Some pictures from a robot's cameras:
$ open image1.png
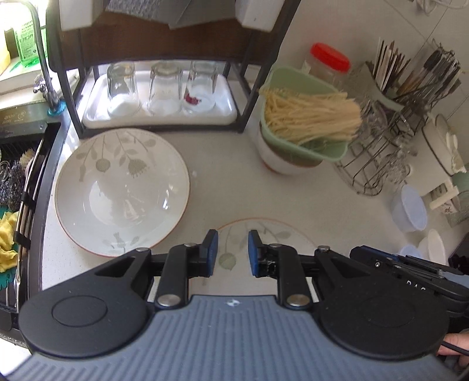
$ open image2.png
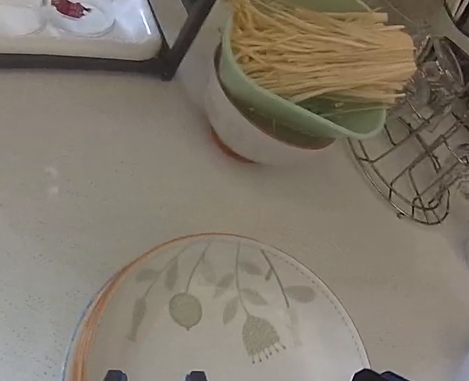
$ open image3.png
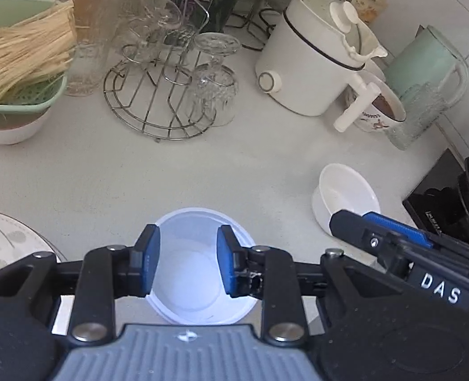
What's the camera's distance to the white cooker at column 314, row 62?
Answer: Roughly 0.509 meters from the viewpoint.
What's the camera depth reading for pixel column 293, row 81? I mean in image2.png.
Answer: I'd estimate 0.352 meters.
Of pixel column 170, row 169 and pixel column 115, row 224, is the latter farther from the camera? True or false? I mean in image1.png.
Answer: false
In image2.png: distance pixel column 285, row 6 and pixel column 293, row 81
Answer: Somewhere around 0.067 meters.
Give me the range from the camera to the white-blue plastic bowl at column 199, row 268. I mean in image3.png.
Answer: Around 0.363 meters.
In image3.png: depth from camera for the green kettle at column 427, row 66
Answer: Somewhere near 0.706 meters.
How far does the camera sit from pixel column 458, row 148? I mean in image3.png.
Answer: 0.940 meters, roughly.
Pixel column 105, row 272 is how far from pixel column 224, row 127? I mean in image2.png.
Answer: Just about 0.143 meters.
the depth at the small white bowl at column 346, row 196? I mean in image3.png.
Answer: I'd say 0.523 meters.
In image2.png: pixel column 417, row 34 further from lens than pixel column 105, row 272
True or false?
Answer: true
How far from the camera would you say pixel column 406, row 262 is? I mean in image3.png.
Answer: It's about 0.160 meters away.
